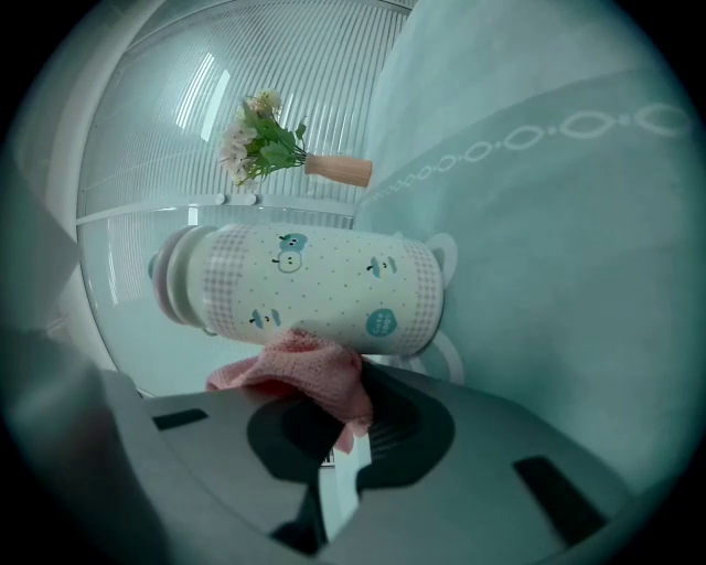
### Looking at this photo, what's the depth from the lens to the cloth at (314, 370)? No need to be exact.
71 mm

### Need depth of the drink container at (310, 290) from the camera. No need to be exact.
88 mm

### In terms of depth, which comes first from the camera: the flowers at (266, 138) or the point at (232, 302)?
the point at (232, 302)

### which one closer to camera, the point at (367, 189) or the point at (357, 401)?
the point at (357, 401)

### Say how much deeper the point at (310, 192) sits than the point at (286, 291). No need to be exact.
329 mm

